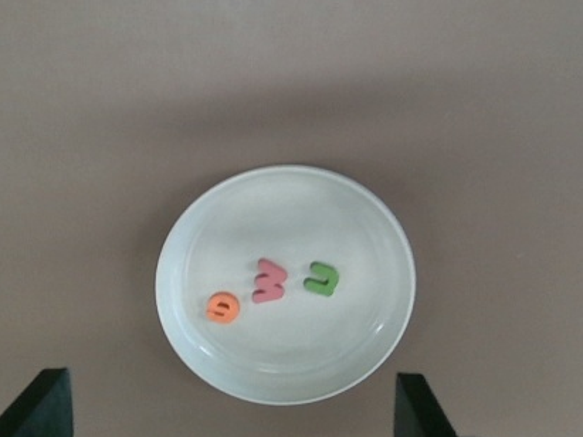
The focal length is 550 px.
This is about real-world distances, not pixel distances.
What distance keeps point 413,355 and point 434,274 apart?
74 mm

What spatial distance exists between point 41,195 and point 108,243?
0.207 feet

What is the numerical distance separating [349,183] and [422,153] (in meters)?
0.066

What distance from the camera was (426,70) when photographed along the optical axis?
1.322 ft

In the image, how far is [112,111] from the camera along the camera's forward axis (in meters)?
0.401

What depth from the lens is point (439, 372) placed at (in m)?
0.477

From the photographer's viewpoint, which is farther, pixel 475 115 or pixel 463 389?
pixel 463 389

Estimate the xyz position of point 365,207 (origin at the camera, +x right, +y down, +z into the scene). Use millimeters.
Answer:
(56, -9, 420)

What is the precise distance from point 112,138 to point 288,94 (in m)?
0.137

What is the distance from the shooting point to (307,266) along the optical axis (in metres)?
0.440

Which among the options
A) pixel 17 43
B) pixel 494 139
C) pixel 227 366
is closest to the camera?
pixel 17 43

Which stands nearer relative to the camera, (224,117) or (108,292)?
(224,117)

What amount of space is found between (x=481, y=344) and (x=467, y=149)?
167 mm

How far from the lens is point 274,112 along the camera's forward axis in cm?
40.7

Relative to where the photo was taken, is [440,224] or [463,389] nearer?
[440,224]

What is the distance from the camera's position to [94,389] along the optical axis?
1.539 ft

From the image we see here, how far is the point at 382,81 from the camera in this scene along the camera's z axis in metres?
0.404

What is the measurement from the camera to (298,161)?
1.377ft

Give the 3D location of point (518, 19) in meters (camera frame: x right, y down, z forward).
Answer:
(0.166, -0.146, 0.395)

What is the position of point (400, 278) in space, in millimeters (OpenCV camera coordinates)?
(85, 46, 434)

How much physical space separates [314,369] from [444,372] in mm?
112

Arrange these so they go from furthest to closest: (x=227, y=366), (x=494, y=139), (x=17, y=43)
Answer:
1. (x=227, y=366)
2. (x=494, y=139)
3. (x=17, y=43)

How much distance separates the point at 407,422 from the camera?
5.37 inches
